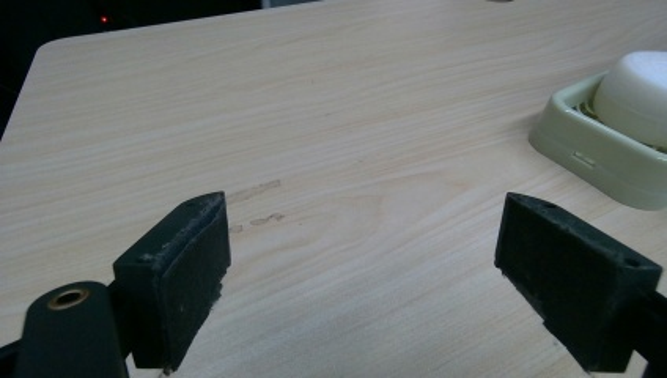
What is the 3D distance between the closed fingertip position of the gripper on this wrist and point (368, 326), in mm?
67

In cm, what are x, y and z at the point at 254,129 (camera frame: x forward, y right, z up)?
(25.5, -6.0, 4.4)

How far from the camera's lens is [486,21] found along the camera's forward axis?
40.2 centimetres

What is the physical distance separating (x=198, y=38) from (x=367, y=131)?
240 millimetres

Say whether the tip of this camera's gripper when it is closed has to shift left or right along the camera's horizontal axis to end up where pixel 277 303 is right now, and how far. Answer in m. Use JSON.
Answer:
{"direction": "left", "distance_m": 0.036}

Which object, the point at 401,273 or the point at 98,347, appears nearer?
the point at 98,347

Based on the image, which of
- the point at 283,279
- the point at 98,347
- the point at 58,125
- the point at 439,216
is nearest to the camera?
the point at 98,347

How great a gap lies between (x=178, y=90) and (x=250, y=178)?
13.6cm

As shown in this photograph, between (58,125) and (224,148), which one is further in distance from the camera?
(58,125)

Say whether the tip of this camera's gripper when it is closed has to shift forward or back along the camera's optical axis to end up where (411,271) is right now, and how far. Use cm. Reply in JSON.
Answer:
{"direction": "forward", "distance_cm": 5.9}

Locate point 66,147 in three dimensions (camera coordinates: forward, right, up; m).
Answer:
(0.243, -0.191, 0.030)

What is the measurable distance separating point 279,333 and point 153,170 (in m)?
0.142

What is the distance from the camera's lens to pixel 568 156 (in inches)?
8.64

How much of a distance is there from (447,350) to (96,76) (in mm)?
361

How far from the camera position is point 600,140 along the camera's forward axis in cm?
20.1

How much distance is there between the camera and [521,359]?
0.143 m

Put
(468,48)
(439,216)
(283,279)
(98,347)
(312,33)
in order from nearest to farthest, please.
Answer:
(98,347) → (283,279) → (439,216) → (468,48) → (312,33)

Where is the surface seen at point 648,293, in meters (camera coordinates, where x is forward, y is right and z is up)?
(0.063, 0.058, -0.019)

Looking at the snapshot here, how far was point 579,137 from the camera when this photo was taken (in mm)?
210

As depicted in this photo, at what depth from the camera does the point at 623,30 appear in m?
0.381

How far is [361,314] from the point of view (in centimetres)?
15.7

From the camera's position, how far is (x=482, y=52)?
0.343m

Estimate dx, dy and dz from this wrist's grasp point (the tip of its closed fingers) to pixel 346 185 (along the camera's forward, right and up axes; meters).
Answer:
(0.101, -0.001, 0.010)

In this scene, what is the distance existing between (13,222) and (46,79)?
0.182 metres

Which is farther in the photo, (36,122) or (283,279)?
(36,122)

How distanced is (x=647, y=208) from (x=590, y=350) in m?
0.186

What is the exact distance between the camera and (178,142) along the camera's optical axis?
246 millimetres
